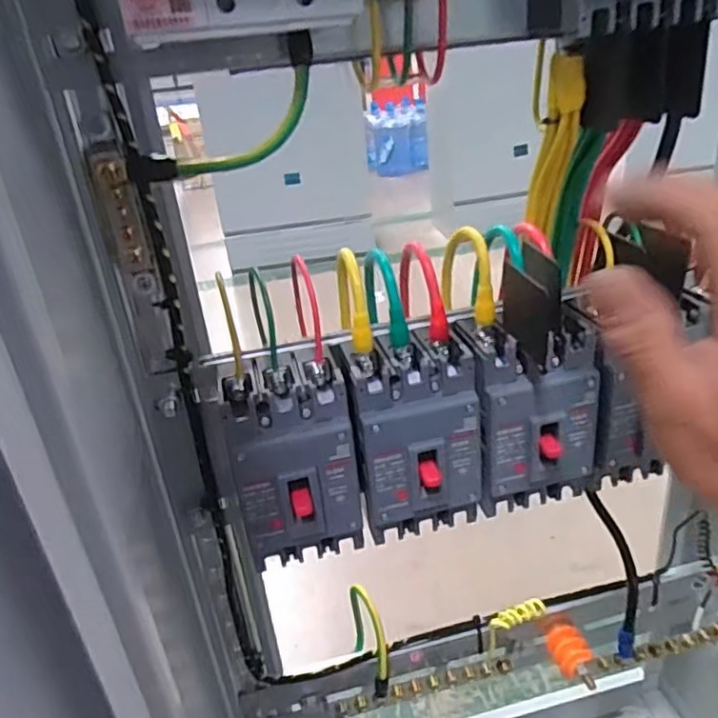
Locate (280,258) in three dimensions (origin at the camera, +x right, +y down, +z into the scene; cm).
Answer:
(-35.2, -45.0, 287.2)

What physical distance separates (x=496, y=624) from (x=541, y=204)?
0.339m

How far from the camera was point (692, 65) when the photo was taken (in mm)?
352

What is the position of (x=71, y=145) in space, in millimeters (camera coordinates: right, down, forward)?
(-157, -117, 350)

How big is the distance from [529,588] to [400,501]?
3.108 ft

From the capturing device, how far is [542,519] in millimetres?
1262

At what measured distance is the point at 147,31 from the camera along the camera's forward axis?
0.940ft

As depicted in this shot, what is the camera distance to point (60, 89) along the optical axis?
336 millimetres

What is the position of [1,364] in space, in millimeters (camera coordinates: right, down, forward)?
(-89, 1, 160)

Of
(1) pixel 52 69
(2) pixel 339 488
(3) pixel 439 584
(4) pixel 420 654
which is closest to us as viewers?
(1) pixel 52 69

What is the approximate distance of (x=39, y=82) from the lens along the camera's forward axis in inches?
12.91

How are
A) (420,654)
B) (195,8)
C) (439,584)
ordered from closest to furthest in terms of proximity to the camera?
(195,8) < (420,654) < (439,584)

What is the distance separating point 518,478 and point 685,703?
0.744 metres

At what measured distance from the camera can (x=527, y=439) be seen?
16.31 inches

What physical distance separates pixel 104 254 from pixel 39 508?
9.48 inches

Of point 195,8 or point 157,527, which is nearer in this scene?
point 195,8

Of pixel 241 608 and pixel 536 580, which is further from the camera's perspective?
pixel 536 580

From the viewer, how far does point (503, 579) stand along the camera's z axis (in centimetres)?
123.2

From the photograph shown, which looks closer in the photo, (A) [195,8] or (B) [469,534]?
(A) [195,8]

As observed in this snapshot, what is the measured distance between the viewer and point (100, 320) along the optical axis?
15.27 inches

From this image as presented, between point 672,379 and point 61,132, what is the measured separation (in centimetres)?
32.4

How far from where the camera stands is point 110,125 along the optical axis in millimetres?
347

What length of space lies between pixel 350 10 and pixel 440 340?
0.196 metres
